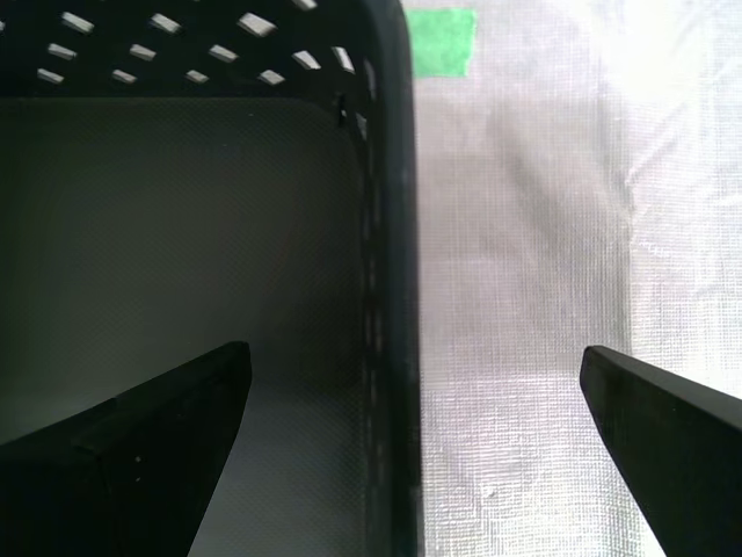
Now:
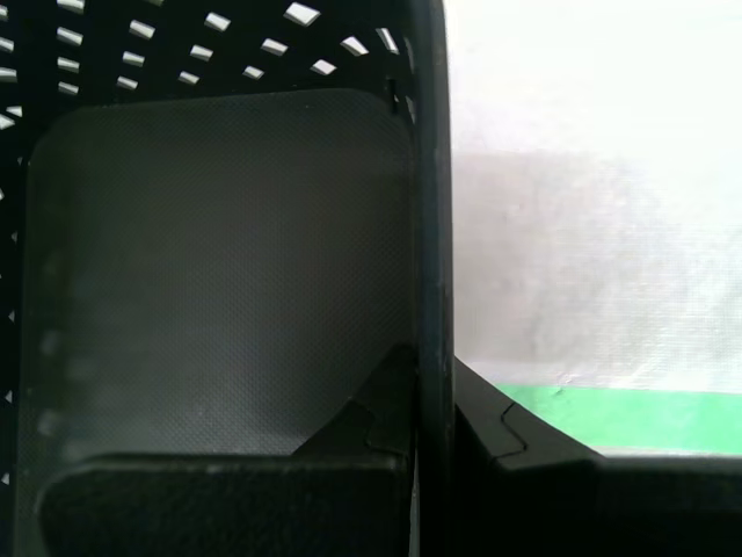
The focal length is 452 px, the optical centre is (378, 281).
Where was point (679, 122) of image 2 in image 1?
out of view
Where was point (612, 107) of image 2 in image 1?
out of view
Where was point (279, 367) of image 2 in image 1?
out of view
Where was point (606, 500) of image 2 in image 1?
on the gripper
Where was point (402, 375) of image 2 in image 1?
on the gripper
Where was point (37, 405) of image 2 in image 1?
out of view
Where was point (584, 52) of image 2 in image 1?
out of view
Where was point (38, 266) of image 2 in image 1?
out of view
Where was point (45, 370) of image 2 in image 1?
out of view
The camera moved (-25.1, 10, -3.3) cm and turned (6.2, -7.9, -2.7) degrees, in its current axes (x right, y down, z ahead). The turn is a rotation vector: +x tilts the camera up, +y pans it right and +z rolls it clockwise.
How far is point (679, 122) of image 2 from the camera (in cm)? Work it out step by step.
Same point in image 1: out of view, so can't triangulate
Depth ~ 16.6 cm
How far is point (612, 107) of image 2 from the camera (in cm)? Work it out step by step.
Same point in image 1: out of view, so can't triangulate
Depth ~ 16.9 cm
